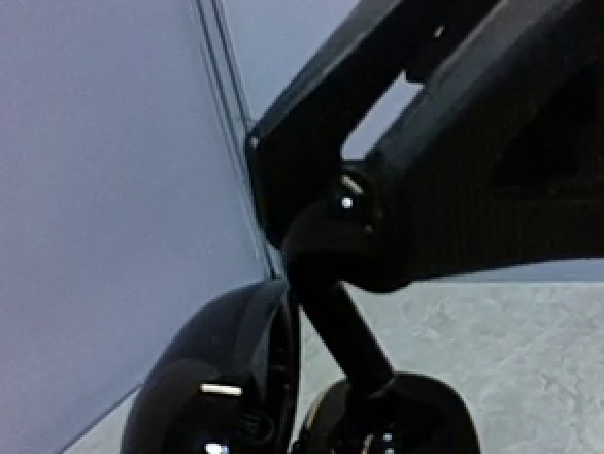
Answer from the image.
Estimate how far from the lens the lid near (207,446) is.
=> 0.076 meters
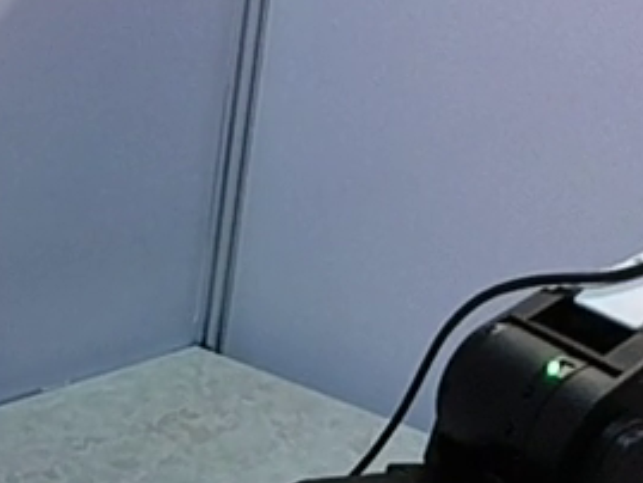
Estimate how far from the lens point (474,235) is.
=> 0.931 meters
